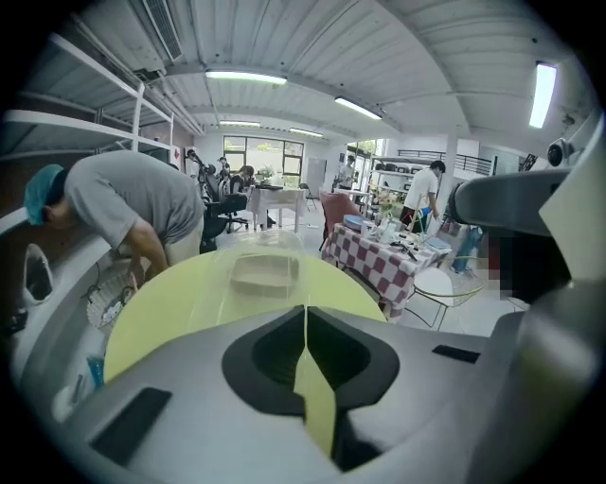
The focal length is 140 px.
The range offset of the spot at 222,182 beyond the spot at 341,276 is 186 centimeters.
As the crow flies, the spot at 329,147 to the spot at 269,139 is 250 centimeters.
Comparing the spot at 397,120 and the spot at 329,147, the more distant object is the spot at 329,147.
